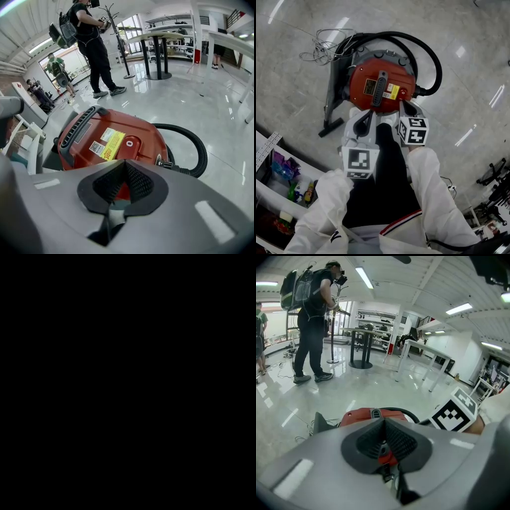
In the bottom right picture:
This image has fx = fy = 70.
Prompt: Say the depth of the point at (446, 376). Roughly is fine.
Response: 289 cm.

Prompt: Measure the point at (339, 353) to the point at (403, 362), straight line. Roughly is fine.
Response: 211 cm.

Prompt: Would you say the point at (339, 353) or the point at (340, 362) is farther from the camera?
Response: The point at (339, 353).

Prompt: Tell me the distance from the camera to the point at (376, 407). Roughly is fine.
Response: 79 cm.

